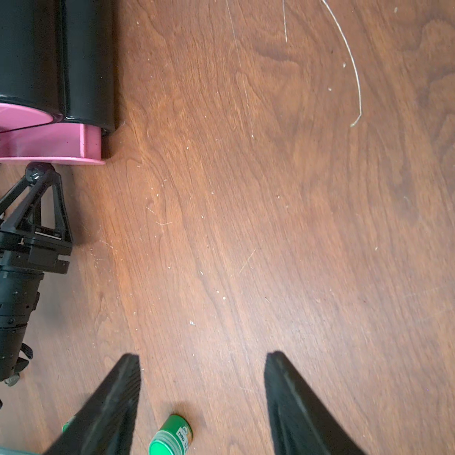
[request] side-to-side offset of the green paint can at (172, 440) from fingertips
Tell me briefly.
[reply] It's 3 cm to the left.
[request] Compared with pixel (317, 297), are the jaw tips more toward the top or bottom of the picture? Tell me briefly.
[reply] The jaw tips are closer to the bottom edge than pixel (317, 297).
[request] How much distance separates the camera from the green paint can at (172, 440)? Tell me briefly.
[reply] The camera is 25 cm from the green paint can at (172, 440).
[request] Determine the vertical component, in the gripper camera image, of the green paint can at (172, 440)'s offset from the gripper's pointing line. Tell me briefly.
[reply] You need 20 cm down.
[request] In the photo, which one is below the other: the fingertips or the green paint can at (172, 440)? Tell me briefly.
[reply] The green paint can at (172, 440) appears below the fingertips in the photo.
